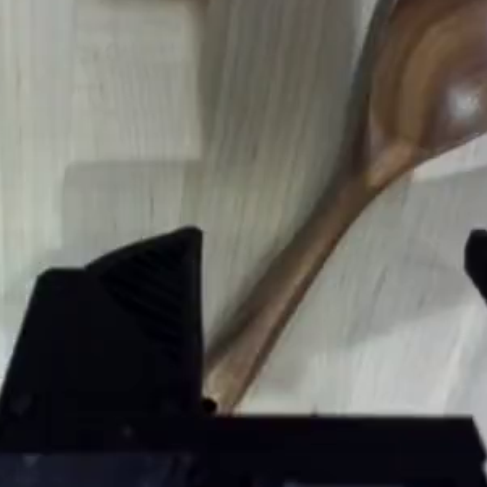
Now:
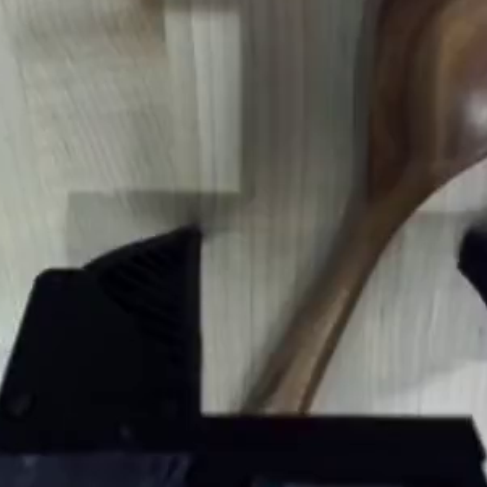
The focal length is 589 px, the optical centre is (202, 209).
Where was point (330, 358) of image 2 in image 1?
[295, 309]
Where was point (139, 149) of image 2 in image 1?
[165, 99]
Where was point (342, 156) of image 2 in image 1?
[334, 133]
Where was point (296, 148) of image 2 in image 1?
[299, 120]
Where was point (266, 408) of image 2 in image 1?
[231, 349]
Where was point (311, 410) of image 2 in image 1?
[269, 356]
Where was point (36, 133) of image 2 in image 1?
[76, 69]
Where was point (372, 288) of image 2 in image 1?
[339, 253]
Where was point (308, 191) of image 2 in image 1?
[301, 159]
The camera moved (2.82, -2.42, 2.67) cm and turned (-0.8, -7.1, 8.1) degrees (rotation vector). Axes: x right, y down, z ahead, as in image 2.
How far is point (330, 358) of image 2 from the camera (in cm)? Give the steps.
Same point in image 1: (295, 309)
Lens distortion: small
With the camera's turn undone = (295, 309) rotated by (0.8, 7.1, -8.1) degrees = (384, 284)
Shift in y = 284 - 358 = -74 px
Pixels from centre = 284 - 209 = 75 px
Depth = (focal length · move down - pixels from centre · move ahead) / shift = (589 · (-2.42) - 75 · 2.67) / (-74) = (-1425.38 - 200.25) / (-74) = -1625.63 / (-74) = 22.0 cm
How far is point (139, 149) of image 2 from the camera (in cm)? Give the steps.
Same point in image 1: (165, 99)
Lens distortion: small
With the camera's turn undone = (165, 99) rotated by (0.8, 7.1, -8.1) degrees = (222, 92)
Shift in x = 222 - 139 = 83 px
Pixels from centre = 222 - 202 = 20 px
Depth = (focal length · move right - pixels from centre · move ahead) / shift = (589 · 2.82 - 20 · 2.67) / 83 = (1660.98 - 53.4) / 83 = 1607.58 / 83 = 19.4 cm
